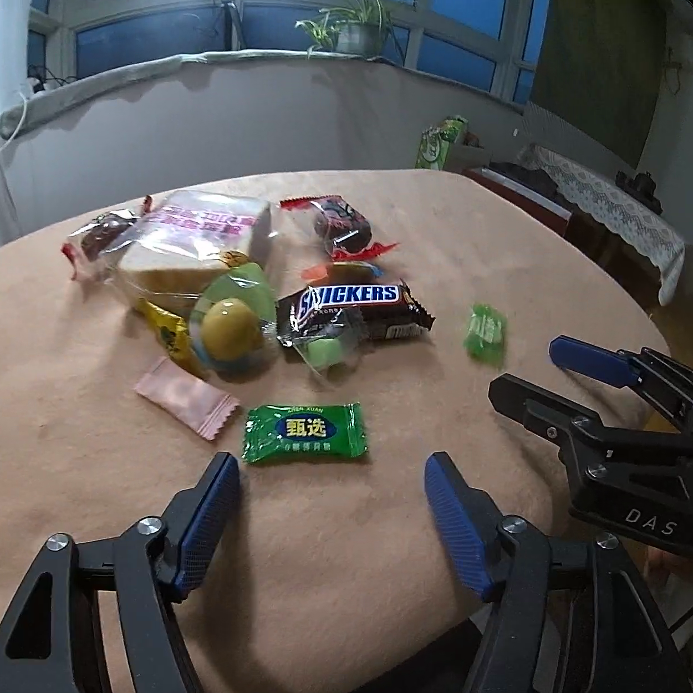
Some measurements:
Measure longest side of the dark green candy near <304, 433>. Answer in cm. The longest measurement of the dark green candy near <304, 433> is around 4.8cm.
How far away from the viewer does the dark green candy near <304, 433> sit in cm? The dark green candy near <304, 433> lies at roughly 12.9cm from the camera.
